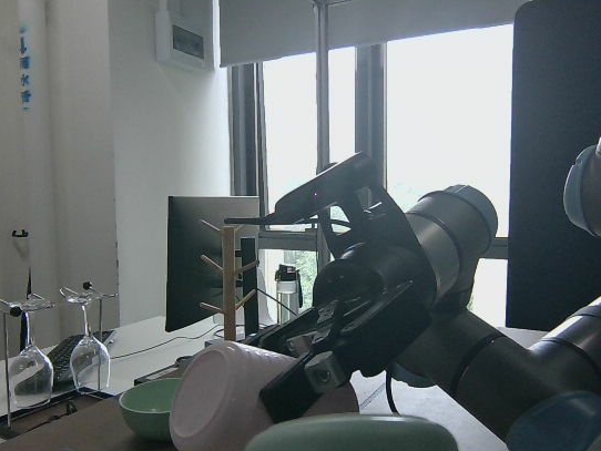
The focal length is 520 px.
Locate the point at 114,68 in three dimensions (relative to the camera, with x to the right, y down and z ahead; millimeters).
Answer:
(-876, -743, 2491)

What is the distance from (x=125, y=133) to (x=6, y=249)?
3.079 ft

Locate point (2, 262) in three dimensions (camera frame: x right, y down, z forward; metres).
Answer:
(-1.576, 0.195, 2.776)

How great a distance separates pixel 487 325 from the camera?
0.48m

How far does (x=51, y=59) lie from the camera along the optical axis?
8.504ft

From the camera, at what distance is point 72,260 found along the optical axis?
2.67 metres

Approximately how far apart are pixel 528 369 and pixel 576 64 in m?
2.14

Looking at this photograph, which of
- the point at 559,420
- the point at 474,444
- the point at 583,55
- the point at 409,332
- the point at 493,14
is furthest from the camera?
the point at 493,14

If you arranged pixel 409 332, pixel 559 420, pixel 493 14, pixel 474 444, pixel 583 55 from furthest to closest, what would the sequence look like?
pixel 493 14 > pixel 583 55 > pixel 474 444 > pixel 559 420 > pixel 409 332

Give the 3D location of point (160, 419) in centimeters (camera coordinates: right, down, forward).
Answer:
(-18.9, 26.2, 69.5)

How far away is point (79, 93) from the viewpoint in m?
2.54

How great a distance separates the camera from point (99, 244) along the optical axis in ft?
8.46

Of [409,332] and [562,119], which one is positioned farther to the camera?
[562,119]

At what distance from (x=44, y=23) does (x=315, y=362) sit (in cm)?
278.0

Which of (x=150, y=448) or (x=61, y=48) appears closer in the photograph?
(x=150, y=448)

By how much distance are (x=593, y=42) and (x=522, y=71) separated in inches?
11.41

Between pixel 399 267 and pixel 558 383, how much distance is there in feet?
0.57

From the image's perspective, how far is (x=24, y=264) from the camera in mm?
2807

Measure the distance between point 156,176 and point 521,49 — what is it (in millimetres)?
1881

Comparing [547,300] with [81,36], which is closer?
[547,300]

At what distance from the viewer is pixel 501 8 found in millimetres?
2413

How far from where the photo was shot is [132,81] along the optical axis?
2.60 metres

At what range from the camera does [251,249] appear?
141.0 cm
